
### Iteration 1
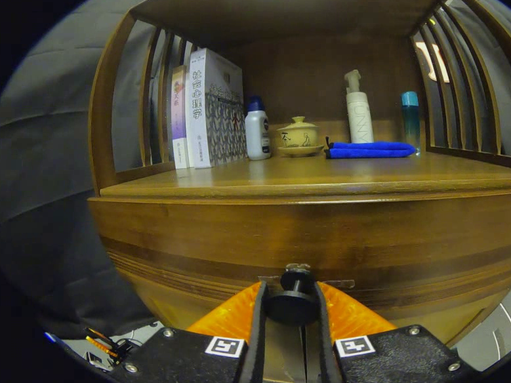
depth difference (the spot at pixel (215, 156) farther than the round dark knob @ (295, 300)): 25 cm

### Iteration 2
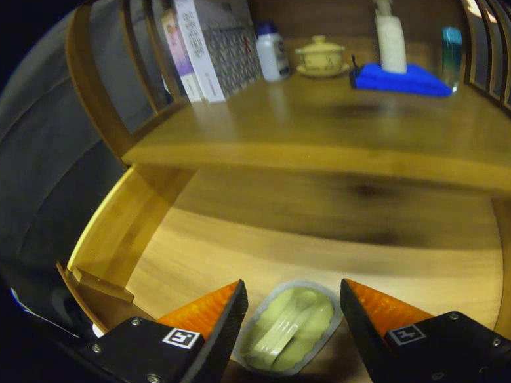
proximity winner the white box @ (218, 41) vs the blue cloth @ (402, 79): the blue cloth
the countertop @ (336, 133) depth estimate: 17 cm
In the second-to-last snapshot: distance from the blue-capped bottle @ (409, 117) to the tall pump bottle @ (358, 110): 11 cm
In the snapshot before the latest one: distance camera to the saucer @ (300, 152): 37 cm
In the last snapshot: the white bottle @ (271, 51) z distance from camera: 27 cm
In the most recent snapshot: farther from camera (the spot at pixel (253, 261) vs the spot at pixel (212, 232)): the spot at pixel (212, 232)
